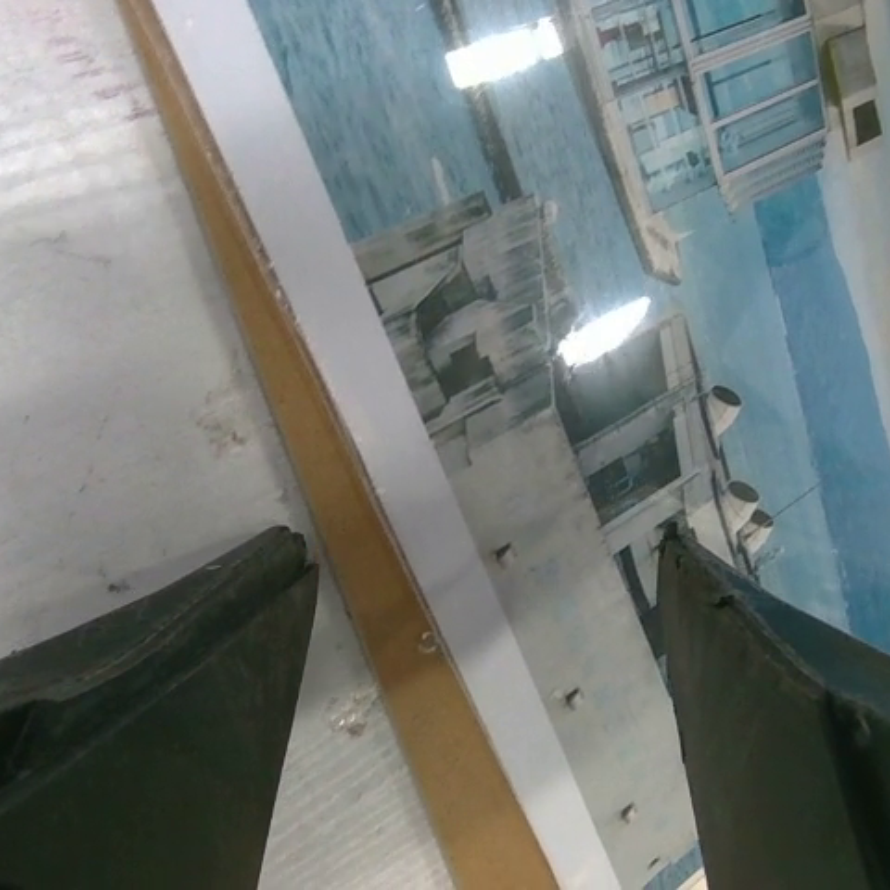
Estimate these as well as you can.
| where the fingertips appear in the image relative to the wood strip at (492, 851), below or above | above |
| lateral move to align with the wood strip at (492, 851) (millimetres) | right by 2 |
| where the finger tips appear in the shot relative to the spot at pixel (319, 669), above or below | above |
